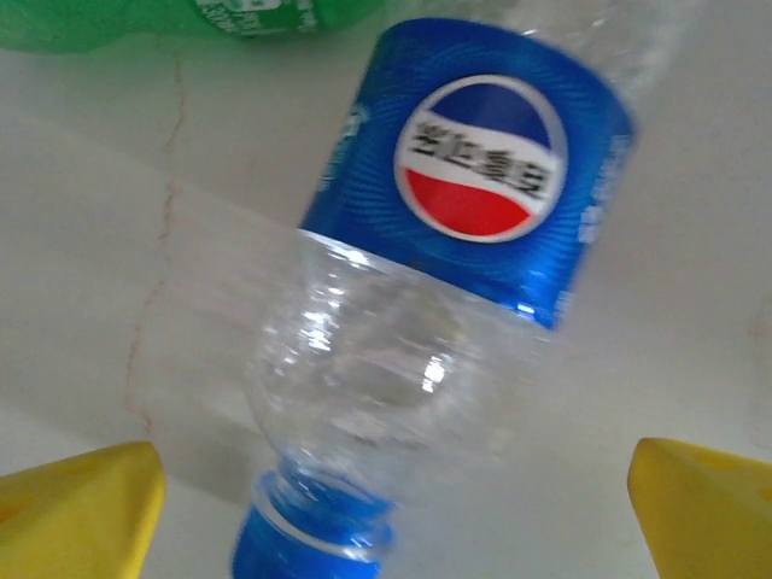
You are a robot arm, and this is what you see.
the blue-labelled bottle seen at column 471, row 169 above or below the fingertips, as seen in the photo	above
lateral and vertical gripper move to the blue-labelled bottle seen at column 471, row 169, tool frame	1.2 centimeters to the right; 5.7 centimeters up
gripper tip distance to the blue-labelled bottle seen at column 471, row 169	5.8 centimeters
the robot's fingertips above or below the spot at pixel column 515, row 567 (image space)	above
